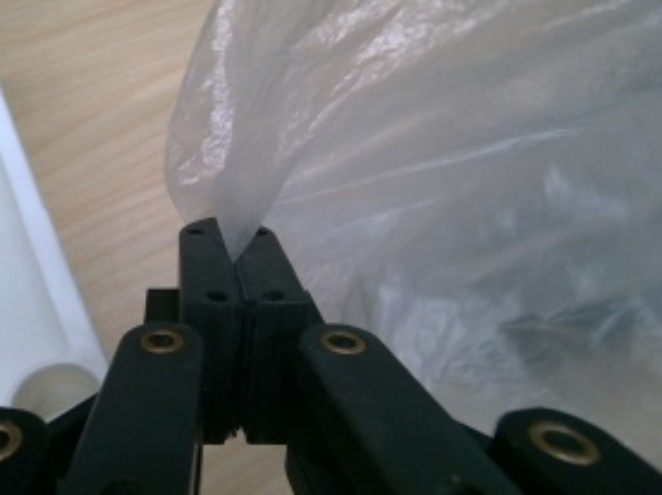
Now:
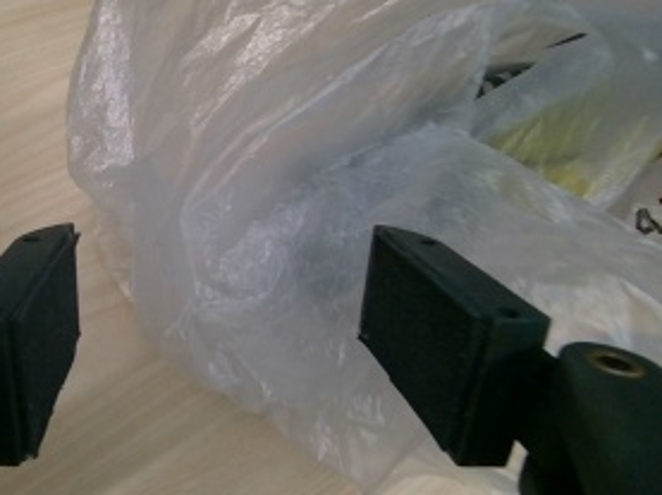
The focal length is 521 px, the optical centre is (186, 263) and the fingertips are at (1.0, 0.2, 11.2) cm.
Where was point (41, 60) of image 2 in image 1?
[138, 56]
